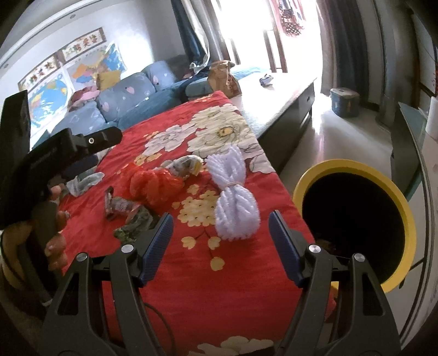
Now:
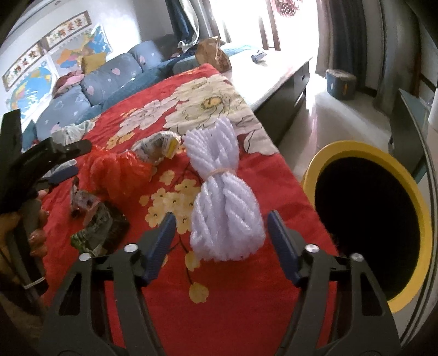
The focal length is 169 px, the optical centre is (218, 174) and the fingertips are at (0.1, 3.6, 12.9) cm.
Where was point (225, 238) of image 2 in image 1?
[237, 222]
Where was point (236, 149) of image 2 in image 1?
[243, 169]
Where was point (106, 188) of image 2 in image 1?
[145, 195]
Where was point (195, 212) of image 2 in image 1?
[217, 208]
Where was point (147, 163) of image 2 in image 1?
[179, 178]
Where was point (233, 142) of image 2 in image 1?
[241, 164]
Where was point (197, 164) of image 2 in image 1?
[217, 179]
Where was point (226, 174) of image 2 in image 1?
[237, 185]
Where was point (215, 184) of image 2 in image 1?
[230, 191]
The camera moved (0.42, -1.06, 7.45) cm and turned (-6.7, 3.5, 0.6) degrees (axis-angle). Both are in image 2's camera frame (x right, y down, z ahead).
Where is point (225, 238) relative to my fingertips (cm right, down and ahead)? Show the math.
Same point in image 1: (237, 222)
Lens distortion: small
With the camera's turn undone = (237, 222) rotated by (6.7, -3.5, -0.6) degrees = (227, 201)
Parallax in y = 201 - 238 = -37 px
Pixels from centre = 201 - 174 = 27 px
Depth = (focal length * move down - pixels from centre * move ahead) / parallax = (169 * (-1.06) - 27 * 7.45) / (-37) = (-179.14 - 201.15) / (-37) = -380.29 / (-37) = 10.3 cm
Right of the camera: about 0.5 cm
Down from the camera: about 4.1 cm
From the fingertips = (right, down, depth) - fingertips = (0.5, 4.1, 10.3) - (0.1, 3.6, 12.9) = (0.4, 0.5, -2.6) cm
Between the fingers? maybe
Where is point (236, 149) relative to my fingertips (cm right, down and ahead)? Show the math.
Same point in image 1: (243, 169)
Lens distortion: small
With the camera's turn undone = (243, 169) rotated by (6.7, -3.5, -0.6) degrees = (233, 149)
Parallax in x = 233 - 236 = -3 px, too small to triangulate
Depth: about 15.9 cm
Right of the camera = (x - centre x) * depth / focal length = (236 - 218) * 15.9 / 169 = 1.7 cm
Down from the camera = (y - centre y) * depth / focal length = (149 - 174) * 15.9 / 169 = -2.4 cm
From the fingertips = (right, down, depth) - fingertips = (1.7, -2.4, 15.9) - (0.1, 3.6, 12.9) = (1.6, -6.0, 3.0) cm
Between the fingers? no
